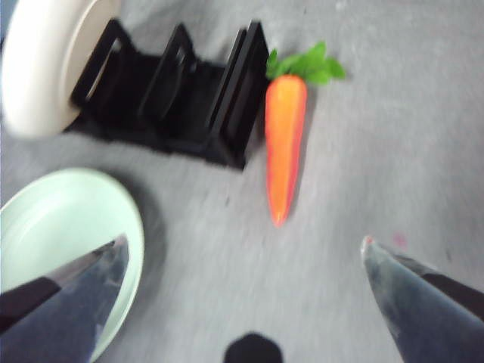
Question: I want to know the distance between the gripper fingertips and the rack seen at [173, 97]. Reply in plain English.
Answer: 26.8 cm from the fingertips.

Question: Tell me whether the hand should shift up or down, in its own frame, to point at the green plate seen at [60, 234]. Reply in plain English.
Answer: For pointing at the green plate seen at [60, 234], the required vertical shift in the gripper's frame is down.

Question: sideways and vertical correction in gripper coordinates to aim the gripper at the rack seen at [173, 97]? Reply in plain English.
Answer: The alignment correction needed for the rack seen at [173, 97] in gripper coordinates is 7.9 cm to the left and 2.3 cm up.

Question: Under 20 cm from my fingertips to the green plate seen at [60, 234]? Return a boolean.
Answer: False

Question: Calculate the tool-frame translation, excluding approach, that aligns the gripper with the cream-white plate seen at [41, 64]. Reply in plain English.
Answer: To line the gripper up with the cream-white plate seen at [41, 64] in its own frame, it should move 16.5 cm to the left and 6.0 cm up.

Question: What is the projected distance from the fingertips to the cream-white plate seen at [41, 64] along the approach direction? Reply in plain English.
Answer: About 17.5 cm.

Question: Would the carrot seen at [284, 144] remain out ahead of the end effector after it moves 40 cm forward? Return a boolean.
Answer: False

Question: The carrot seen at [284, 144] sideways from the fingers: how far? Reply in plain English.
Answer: Probably 3.5 cm to the right.

